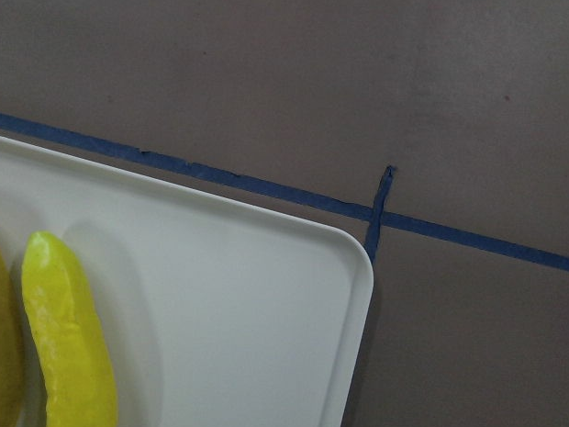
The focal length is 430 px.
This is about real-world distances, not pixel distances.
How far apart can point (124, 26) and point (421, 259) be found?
0.261 metres

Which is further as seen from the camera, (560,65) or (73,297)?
(560,65)

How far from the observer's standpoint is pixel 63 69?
0.932 ft

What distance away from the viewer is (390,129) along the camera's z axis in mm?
305

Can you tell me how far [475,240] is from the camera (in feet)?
0.998

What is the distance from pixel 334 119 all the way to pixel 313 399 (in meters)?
0.190

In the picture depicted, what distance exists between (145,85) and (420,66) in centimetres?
19.6

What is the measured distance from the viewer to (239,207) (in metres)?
0.280

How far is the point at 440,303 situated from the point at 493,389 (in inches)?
2.73

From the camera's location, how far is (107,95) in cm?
28.6

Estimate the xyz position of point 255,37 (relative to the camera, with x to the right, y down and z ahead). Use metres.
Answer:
(-0.020, -0.124, 0.301)

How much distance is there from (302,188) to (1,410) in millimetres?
221

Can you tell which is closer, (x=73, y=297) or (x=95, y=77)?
(x=73, y=297)

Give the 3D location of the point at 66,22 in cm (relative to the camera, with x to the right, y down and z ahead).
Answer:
(-14.8, -12.9, 28.7)

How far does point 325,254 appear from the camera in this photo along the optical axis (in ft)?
0.946

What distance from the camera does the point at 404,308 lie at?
0.963 feet

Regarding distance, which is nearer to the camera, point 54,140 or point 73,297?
point 73,297

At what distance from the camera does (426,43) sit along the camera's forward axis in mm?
315

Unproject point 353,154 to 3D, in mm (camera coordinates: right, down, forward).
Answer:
(49, -41, 301)

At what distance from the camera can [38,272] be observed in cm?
24.0

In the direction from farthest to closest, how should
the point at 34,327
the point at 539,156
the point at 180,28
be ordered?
the point at 539,156 > the point at 180,28 > the point at 34,327

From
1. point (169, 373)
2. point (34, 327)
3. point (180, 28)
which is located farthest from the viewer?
point (180, 28)
